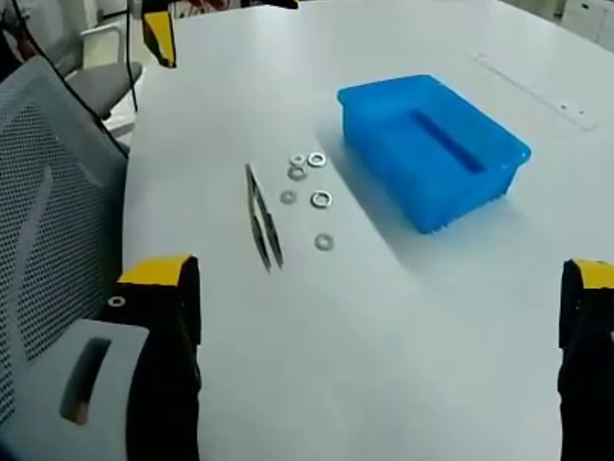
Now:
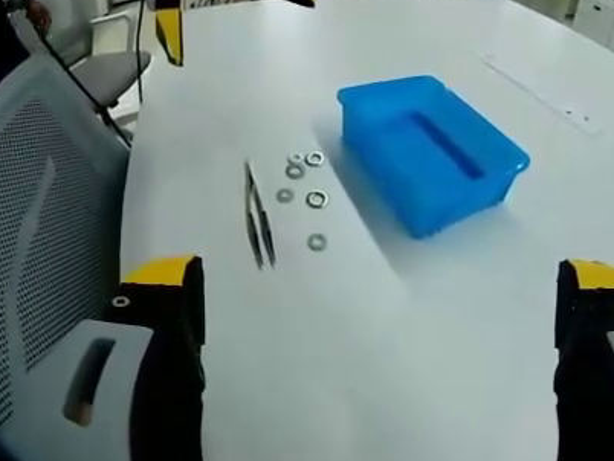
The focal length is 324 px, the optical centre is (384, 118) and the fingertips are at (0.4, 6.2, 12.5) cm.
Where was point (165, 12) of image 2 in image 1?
[155, 15]
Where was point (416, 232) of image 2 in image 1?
[422, 228]
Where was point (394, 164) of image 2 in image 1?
[399, 160]
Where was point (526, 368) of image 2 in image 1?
[528, 361]
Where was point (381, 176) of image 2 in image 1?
[385, 174]
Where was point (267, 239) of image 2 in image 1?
[273, 241]
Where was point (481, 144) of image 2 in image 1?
[482, 139]
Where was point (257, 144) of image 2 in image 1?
[256, 147]
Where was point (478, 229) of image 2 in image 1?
[482, 223]
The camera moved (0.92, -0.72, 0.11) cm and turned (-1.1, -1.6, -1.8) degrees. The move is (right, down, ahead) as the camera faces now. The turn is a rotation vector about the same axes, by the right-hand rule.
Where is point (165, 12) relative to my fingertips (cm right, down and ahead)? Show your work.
Same point in image 1: (155, 15)
Lens distortion: too large to triangulate
Estimated depth ≈ 20.6 cm
Right of the camera ≈ -17.5 cm
Down from the camera ≈ -8.5 cm
Offset = (right, down, depth) − fingertips = (-17.5, -8.5, 20.6) − (0.4, 6.2, 12.5) = (-17.9, -14.7, 8.1) cm
If I closed now, would that point be between the fingertips? no
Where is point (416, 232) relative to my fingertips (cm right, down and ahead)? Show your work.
Same point in image 1: (422, 228)
Lens distortion: small
With the camera's turn undone = (422, 228) rotated by (1.1, 1.6, 1.8) degrees = (428, 223)
Shift in x = 428 − 416 = 12 px
Pixels from centre = 428 − 384 = 44 px
Depth = (focal length × move right − pixels from centre × move ahead) ÷ shift = (324 × 0.92 − 44 × 0.11) ÷ 12 = (298.08 − 4.84) ÷ 12 = 293.24 ÷ 12 = 24.4 cm
Right of the camera ≈ 2.5 cm
Down from the camera ≈ 9.1 cm
Offset = (right, down, depth) − fingertips = (2.5, 9.1, 24.4) − (0.4, 6.2, 12.5) = (2.1, 2.9, 11.9) cm
If I closed now, would that point be between the fingertips? no
